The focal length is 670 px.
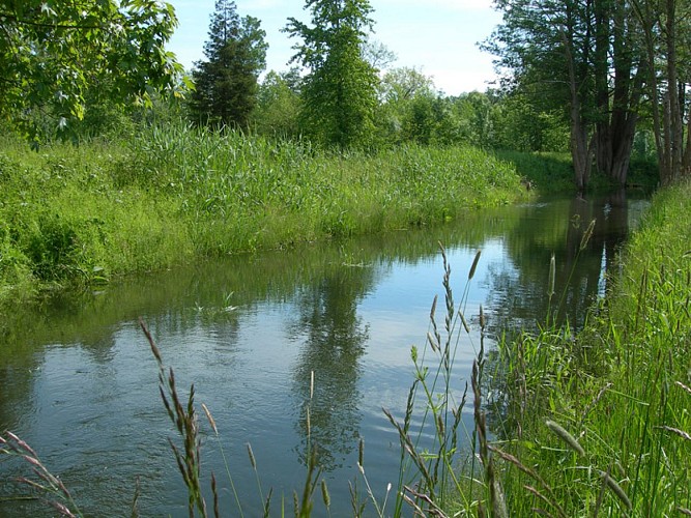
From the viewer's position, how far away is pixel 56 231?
31.6ft

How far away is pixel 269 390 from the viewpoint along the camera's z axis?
5.71m

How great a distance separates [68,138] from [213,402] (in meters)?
4.20

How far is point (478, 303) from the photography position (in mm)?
8883

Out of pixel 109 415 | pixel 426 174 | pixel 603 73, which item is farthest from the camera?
pixel 603 73

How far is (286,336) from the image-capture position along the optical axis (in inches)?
291

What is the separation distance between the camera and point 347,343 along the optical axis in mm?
7129

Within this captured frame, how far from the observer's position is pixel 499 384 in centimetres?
553

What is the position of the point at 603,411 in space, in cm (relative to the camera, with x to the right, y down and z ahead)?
(133, 79, 346)

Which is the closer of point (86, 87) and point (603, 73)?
point (86, 87)

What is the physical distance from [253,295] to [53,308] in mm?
2563

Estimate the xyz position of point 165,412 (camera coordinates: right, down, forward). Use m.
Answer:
(-1.38, 1.18, 5.13)

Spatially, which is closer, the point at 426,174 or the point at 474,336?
the point at 474,336

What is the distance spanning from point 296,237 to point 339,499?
10132mm

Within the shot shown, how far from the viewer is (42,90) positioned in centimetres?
746

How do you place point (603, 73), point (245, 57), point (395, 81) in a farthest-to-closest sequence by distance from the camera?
point (395, 81), point (245, 57), point (603, 73)

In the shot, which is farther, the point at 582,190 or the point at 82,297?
the point at 582,190

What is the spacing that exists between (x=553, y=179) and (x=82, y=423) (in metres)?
34.9

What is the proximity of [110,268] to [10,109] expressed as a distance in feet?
8.51

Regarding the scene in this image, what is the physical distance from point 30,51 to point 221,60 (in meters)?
44.0

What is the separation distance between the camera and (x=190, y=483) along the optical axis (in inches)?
50.9

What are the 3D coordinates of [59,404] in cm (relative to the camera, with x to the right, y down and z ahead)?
(-226, 115, 530)

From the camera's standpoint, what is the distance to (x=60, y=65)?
27.3 feet
